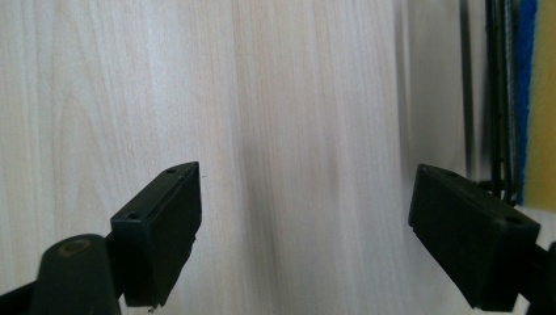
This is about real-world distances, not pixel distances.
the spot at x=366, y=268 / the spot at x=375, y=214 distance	2.9 cm
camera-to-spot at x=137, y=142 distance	13.8 cm
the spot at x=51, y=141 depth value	13.5 cm
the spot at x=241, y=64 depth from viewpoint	14.0 cm
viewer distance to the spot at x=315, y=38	14.1 cm
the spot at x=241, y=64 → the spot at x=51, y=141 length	9.8 cm
